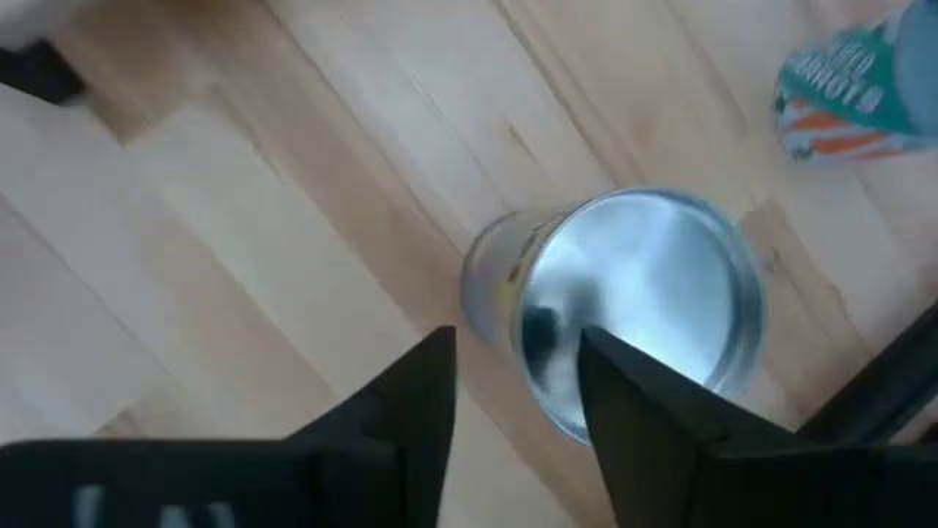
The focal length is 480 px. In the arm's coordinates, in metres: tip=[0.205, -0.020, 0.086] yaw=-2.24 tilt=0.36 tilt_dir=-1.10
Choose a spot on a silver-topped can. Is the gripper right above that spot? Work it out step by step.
Silver-topped can: pixel (644, 294)
Going straight down, the gripper lands at: (520, 345)
Offset right in the picture: about 0.031 m
Offset up in the picture: about 0.012 m
Picture right, in the arm's axes = (cos(yaw), sin(yaw)) = (cos(-2.24), sin(-2.24)) = (-0.620, -0.784)
Picture up, in the arm's axes = (-sin(yaw), cos(yaw)) = (0.784, -0.620)
Move = offset right * picture right + offset up * picture up = 0.031 * (-0.620, -0.784) + 0.012 * (0.784, -0.620) = (-0.010, -0.032) m
New position = tip + move = (0.205, -0.020) + (-0.010, -0.032) = (0.195, -0.052) m
Distance to move = sqrt((-0.010)^2 + (-0.032)^2) = 0.034 m
Lined up (within 0.02 m)? 0.034 >= 0.02, so no
